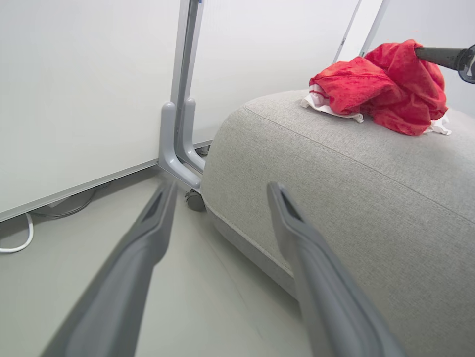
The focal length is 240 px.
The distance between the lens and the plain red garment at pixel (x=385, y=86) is 0.34 m.
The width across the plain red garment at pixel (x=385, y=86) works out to 0.16 m.
